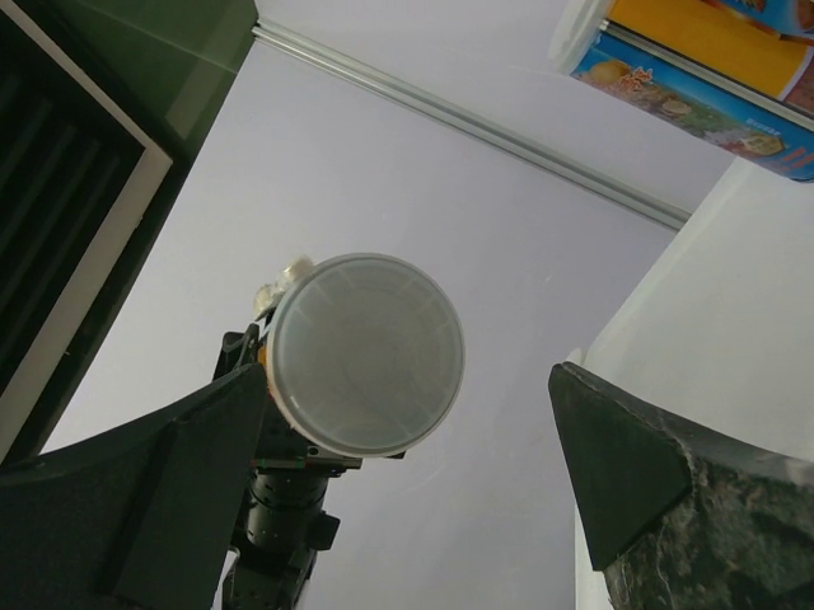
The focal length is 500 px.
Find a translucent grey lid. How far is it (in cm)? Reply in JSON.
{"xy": [365, 346], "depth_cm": 16.0}
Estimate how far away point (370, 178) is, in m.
0.875
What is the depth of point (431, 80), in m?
0.837
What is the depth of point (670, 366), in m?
0.282
